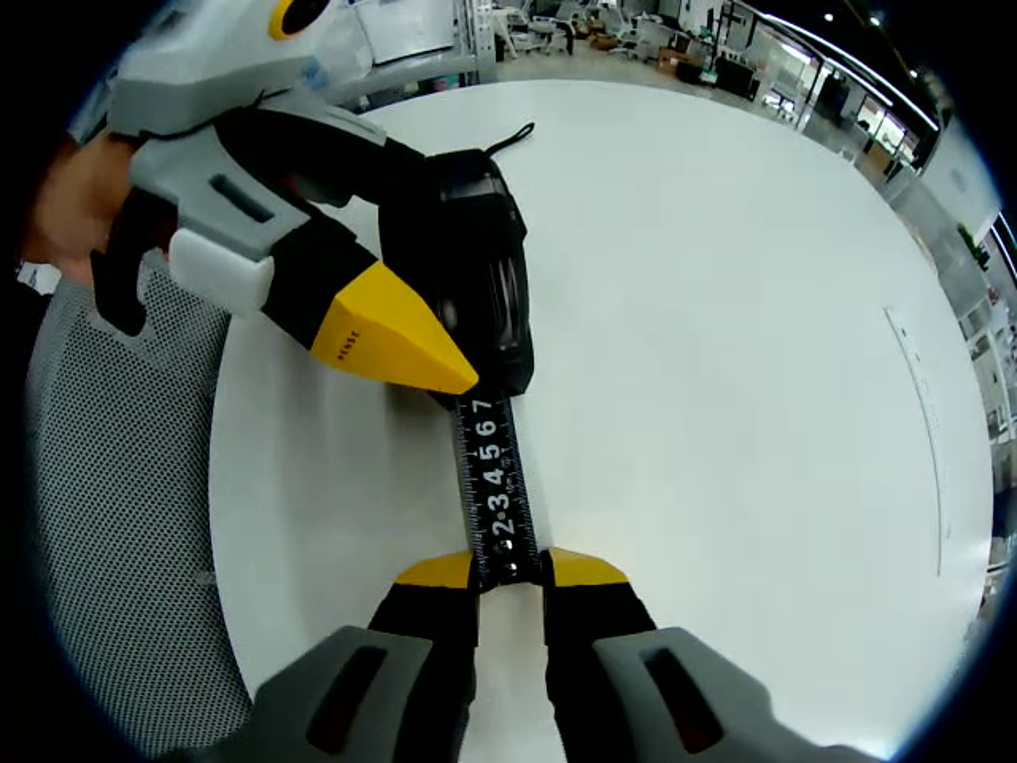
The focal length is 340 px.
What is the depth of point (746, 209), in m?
0.20
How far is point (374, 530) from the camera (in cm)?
13.0
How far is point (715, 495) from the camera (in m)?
0.13
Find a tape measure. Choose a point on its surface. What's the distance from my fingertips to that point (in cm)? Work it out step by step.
Where the fingertips would meet: at (522, 547), depth ≈ 12.5 cm
Tape measure: at (496, 504), depth ≈ 11.8 cm
Ahead = object depth − fingertip depth = 11.8 − 12.5 = -0.7 cm
Right of the fingertips ≈ -1.0 cm
Down from the fingertips ≈ -2.2 cm
Straight-line distance = √(ahead² + right² + down²) = √((-0.7)² + (-1.0)² + (-2.2)²) = 2.5 cm
